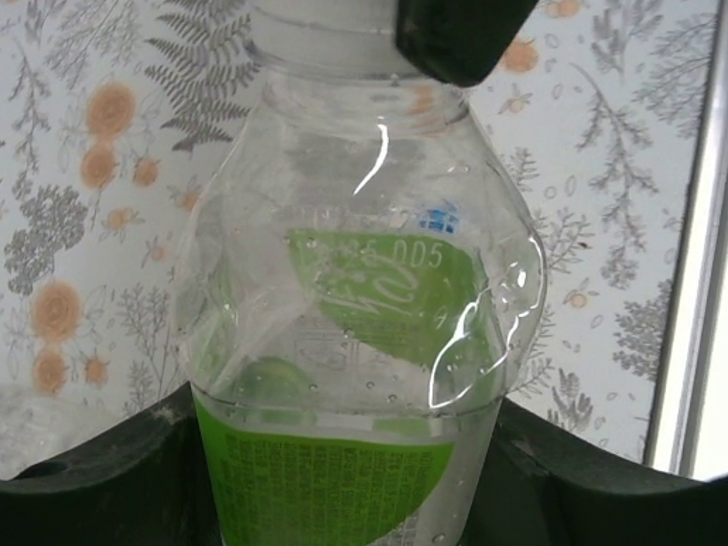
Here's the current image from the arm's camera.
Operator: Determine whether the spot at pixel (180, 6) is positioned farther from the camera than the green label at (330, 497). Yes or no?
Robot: yes
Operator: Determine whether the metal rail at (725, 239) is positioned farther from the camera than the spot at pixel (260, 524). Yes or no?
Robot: yes
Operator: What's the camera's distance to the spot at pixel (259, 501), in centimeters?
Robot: 8.8
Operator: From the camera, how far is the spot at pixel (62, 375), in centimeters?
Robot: 36.7
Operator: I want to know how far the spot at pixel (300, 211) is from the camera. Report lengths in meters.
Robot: 0.077
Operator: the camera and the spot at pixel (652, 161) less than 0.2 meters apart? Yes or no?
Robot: no
